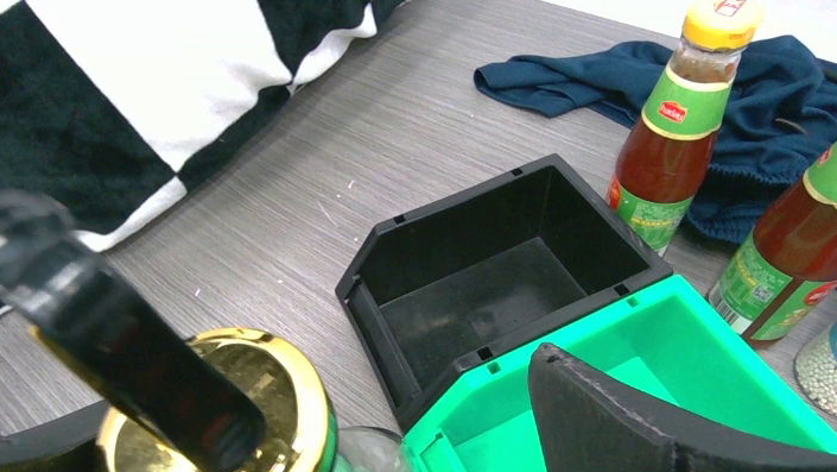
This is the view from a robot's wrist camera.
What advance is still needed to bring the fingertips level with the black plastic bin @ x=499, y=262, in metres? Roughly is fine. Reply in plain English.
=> Along the tool axis, the black plastic bin @ x=499, y=262 sits beyond the tool tip by 0.20 m.
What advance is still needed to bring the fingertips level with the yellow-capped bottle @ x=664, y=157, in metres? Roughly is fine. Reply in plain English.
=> Along the tool axis, the yellow-capped bottle @ x=664, y=157 sits beyond the tool tip by 0.17 m.
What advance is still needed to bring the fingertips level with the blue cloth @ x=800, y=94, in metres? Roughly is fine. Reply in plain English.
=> Along the tool axis, the blue cloth @ x=800, y=94 sits beyond the tool tip by 0.27 m.
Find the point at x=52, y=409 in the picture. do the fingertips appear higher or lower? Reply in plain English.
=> The fingertips are higher in the picture.
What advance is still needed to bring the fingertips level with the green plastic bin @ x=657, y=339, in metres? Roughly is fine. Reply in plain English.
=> Along the tool axis, the green plastic bin @ x=657, y=339 sits beyond the tool tip by 0.10 m.
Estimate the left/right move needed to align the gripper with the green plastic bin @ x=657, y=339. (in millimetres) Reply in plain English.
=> Lining my fingers up with the green plastic bin @ x=657, y=339 takes a sideways move of 167 mm to the right.
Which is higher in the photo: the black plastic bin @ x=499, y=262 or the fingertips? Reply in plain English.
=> The black plastic bin @ x=499, y=262 is higher in the photo.
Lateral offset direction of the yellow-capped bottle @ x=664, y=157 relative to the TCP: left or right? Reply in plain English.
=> Relative to the end effector, the yellow-capped bottle @ x=664, y=157 falls on the right.
